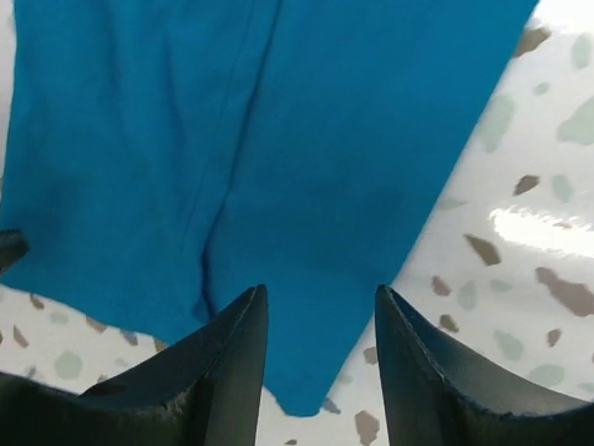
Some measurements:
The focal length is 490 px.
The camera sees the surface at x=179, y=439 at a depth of 6.2 cm.
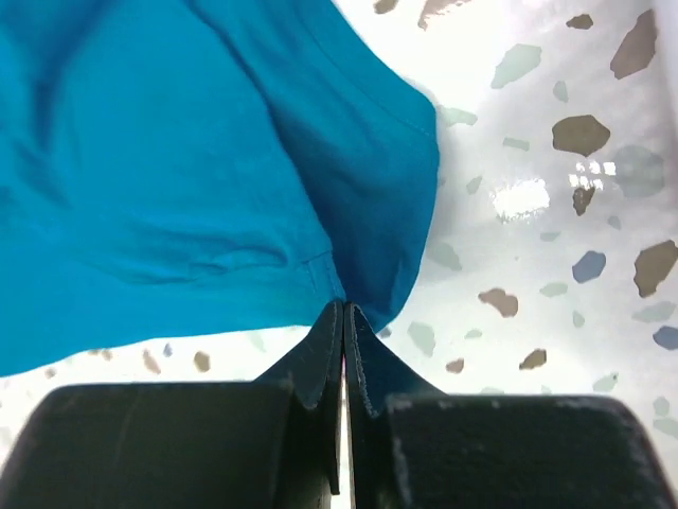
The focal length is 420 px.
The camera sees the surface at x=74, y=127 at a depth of 21.4 cm.
